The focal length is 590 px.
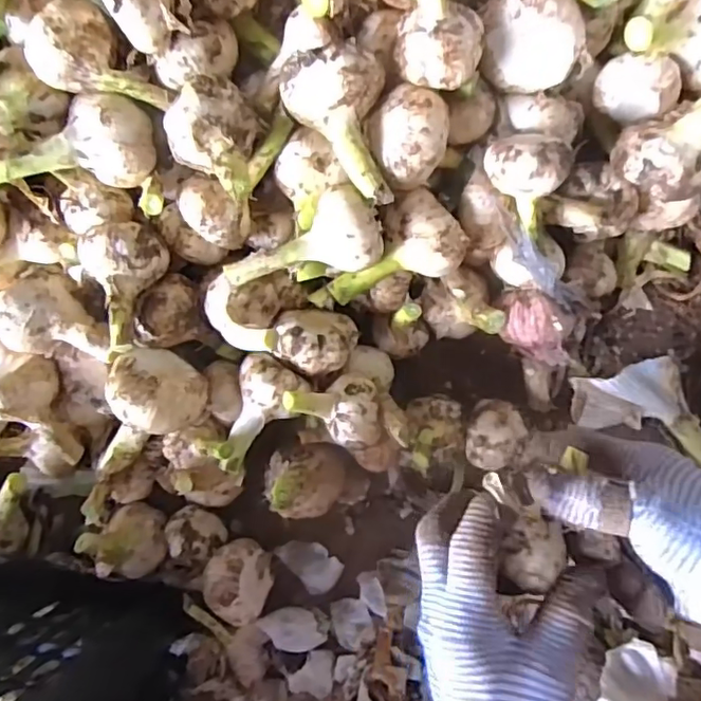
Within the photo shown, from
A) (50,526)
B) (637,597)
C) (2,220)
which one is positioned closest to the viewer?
(637,597)

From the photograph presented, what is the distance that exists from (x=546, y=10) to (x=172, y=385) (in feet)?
1.064

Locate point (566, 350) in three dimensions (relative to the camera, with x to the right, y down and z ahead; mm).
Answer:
(159, 0, 432)

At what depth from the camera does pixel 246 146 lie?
1.211 feet

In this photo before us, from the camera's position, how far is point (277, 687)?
45.9 centimetres

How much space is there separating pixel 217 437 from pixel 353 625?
18.1 centimetres

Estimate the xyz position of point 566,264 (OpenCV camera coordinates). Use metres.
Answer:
(0.155, -0.062, 0.421)

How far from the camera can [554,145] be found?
343 mm

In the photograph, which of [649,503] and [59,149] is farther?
[59,149]

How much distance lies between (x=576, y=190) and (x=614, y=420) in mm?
168

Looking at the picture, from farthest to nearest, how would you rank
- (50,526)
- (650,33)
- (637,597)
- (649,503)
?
1. (50,526)
2. (650,33)
3. (637,597)
4. (649,503)

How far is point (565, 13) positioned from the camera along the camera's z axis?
33.5 cm

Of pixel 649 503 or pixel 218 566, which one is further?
pixel 218 566

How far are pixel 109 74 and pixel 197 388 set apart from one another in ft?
0.668

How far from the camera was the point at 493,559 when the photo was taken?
286 millimetres

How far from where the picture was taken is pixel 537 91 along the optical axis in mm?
367

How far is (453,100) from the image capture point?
1.180 ft

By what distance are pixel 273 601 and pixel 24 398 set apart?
9.27 inches

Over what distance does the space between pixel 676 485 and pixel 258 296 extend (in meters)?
0.271

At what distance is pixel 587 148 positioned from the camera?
1.356 feet

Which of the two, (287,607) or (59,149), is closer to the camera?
(59,149)

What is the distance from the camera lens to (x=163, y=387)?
1.265 feet

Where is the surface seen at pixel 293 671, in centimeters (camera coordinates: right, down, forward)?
(-4.3, 24.1, 45.1)
